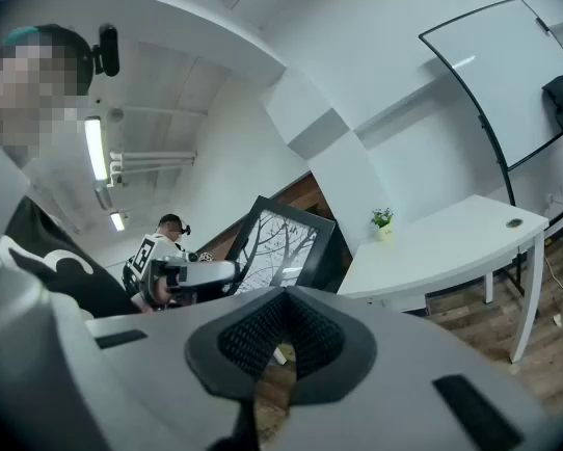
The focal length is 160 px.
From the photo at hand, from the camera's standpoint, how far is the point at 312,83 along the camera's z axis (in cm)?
78.7

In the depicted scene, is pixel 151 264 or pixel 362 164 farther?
pixel 362 164

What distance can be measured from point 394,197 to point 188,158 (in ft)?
9.488

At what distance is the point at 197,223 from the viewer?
9.203 feet

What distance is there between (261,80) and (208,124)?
4.622 ft

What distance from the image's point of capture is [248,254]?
0.195 m

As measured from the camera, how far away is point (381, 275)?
53.0 cm

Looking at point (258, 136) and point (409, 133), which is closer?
point (409, 133)

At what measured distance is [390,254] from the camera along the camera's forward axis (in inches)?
25.15

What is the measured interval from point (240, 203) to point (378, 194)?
148.9cm

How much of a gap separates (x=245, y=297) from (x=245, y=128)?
6.035 ft

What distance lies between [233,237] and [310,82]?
2.182m

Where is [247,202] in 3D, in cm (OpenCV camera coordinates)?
(-39.0, -26.7, 178.3)

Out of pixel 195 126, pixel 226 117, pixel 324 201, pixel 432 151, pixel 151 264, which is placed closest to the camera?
pixel 151 264

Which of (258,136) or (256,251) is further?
(258,136)

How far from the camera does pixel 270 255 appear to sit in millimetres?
186

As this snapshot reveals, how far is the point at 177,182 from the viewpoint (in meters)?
3.071

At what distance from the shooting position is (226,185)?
1.952 metres

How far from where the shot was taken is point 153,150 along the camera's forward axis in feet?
6.875

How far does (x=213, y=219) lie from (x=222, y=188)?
1.998 feet

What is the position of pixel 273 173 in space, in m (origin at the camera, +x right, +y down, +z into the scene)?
(-0.078, -0.502, 1.454)

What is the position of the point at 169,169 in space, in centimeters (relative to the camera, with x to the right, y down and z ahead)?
(-227.3, -108.0, 271.7)

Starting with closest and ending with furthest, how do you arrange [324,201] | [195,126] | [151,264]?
[151,264] < [324,201] < [195,126]
